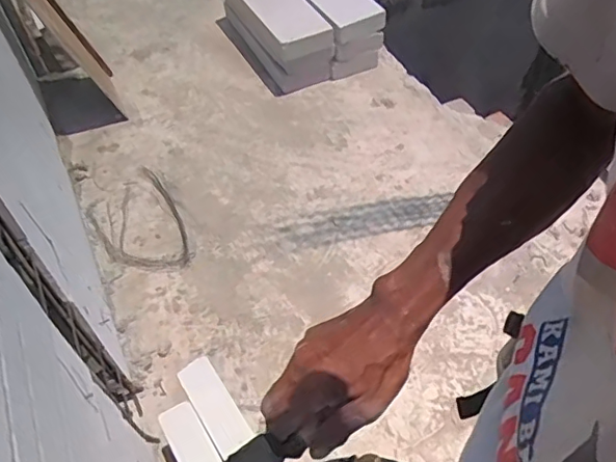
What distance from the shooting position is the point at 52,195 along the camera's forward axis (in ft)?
5.378

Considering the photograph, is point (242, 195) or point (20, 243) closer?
point (20, 243)

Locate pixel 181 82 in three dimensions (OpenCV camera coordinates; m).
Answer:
(-0.448, -0.528, 2.115)

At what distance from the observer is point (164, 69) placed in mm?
2196

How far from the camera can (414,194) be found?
1723 millimetres

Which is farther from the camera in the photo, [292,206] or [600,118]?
[292,206]

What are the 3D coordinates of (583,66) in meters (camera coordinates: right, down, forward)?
(0.179, -0.107, 0.369)

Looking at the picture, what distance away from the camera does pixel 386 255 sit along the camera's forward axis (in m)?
1.617

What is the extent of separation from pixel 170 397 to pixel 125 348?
174mm

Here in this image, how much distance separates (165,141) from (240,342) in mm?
811

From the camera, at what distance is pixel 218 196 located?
1.786m

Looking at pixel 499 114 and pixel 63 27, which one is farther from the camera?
pixel 499 114

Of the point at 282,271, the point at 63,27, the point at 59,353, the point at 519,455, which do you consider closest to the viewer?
the point at 519,455

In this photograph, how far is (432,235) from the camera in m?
0.477

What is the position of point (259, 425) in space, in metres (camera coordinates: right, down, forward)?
(-0.114, 0.458, 1.386)

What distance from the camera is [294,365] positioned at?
0.462m

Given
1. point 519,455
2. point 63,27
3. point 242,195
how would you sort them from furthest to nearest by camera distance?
point 63,27 > point 242,195 > point 519,455

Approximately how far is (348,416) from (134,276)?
1.311 meters

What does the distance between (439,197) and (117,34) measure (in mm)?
1401

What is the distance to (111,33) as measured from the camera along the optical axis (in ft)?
7.379

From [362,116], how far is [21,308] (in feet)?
4.359

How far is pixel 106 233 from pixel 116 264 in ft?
0.346

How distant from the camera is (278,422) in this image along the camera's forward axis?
1.478 feet
